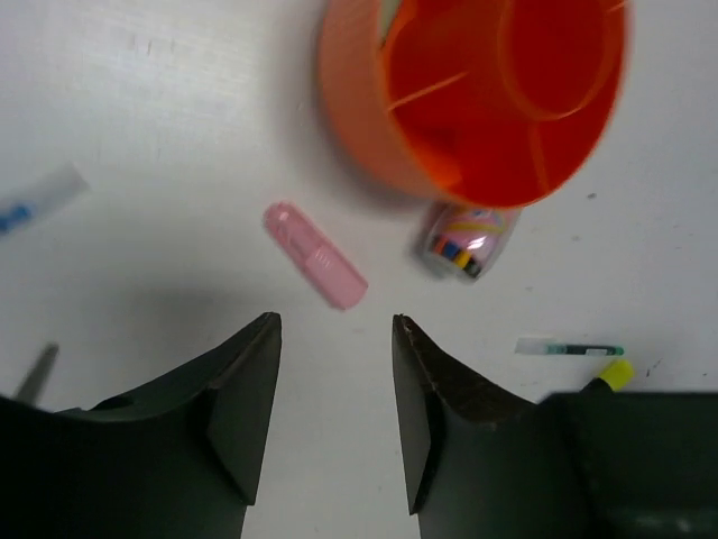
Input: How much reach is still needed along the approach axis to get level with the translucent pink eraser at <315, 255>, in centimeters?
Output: 10.5 centimeters
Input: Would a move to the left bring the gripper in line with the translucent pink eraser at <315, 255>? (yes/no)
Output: Yes
